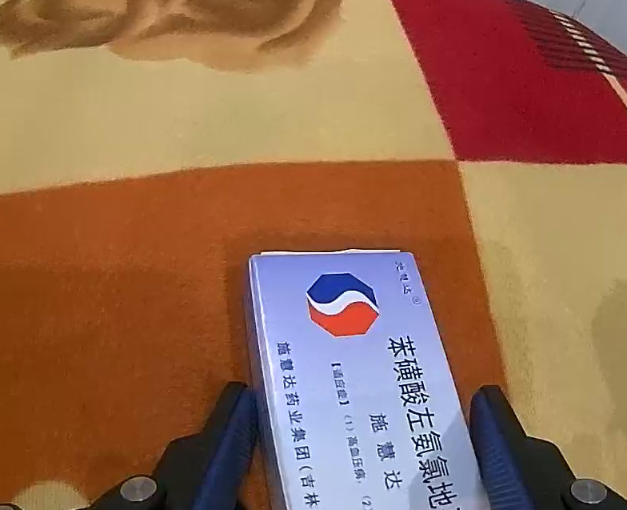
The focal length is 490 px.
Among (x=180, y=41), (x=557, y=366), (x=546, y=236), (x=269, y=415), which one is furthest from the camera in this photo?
(x=180, y=41)

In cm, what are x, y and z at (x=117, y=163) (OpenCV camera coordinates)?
(-6.7, -3.1, 15.6)

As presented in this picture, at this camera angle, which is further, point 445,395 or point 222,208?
point 222,208

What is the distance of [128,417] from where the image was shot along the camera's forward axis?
4.50 inches

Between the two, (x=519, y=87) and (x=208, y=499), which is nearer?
(x=208, y=499)

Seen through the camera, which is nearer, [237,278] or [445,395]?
[445,395]

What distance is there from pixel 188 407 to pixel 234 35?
0.16m

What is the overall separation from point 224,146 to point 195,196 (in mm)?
23

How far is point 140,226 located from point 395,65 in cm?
13.1

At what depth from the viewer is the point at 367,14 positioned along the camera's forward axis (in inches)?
8.96

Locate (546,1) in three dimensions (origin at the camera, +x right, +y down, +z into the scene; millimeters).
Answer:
(529, -607, 952)

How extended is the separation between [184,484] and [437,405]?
2.31 inches

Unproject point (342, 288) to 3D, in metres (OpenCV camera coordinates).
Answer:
(0.007, 0.008, 0.122)

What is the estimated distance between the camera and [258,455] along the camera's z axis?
0.371 feet

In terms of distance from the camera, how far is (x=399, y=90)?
0.19 meters

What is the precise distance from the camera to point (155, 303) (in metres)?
0.13

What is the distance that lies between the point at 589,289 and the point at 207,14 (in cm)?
20.3

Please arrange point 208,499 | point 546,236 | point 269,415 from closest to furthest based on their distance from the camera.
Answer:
point 208,499
point 269,415
point 546,236

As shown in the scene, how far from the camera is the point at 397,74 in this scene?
0.661 feet

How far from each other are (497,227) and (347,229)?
53mm

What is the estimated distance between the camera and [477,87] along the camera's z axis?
0.21 m

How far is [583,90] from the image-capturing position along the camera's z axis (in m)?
0.22

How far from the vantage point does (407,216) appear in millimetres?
158
